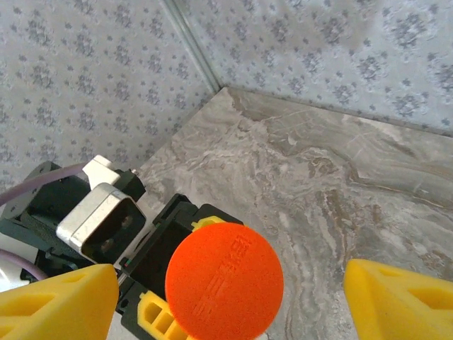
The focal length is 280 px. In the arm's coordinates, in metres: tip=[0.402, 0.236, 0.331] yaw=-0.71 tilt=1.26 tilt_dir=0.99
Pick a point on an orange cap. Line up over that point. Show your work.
Orange cap: pixel (224, 280)
Where the gripper would land: (255, 300)
Error right in the picture ≈ -0.011 m
Error up in the picture ≈ 0.008 m
Picture right, in the arm's axes = (cos(yaw), sin(yaw)) = (cos(-0.71), sin(-0.71)) = (0.758, -0.652)
Picture up, in the arm's axes = (-sin(yaw), cos(yaw)) = (0.652, 0.758)
Move = error right * picture right + error up * picture up = -0.011 * (0.758, -0.652) + 0.008 * (0.652, 0.758) = (-0.003, 0.013) m
Goal = tip + move = (0.402, 0.236) + (-0.003, 0.013) = (0.399, 0.249) m
Length of the move = sqrt((-0.003)^2 + 0.013^2) = 0.013 m
Lined up already (within 0.02 m)? 0.013 < 0.02, so yes
